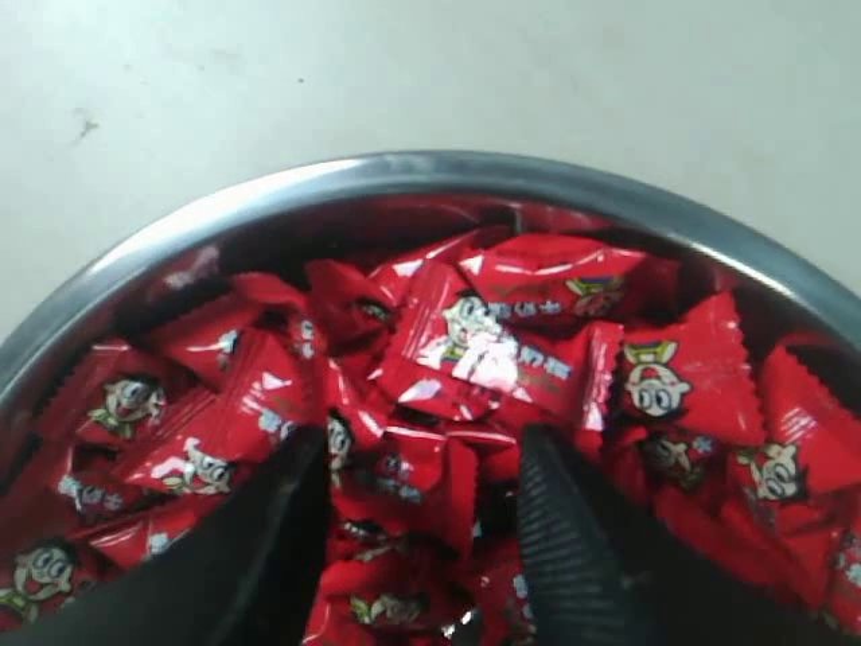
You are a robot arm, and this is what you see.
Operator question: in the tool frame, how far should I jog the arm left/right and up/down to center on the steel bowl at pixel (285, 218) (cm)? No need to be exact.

Left: 3cm, then up: 4cm.

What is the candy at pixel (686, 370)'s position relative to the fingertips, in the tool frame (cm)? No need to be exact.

Right: 5cm, then up: 2cm, then forward: 1cm.

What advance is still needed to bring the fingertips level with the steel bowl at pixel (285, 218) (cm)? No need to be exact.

3cm.

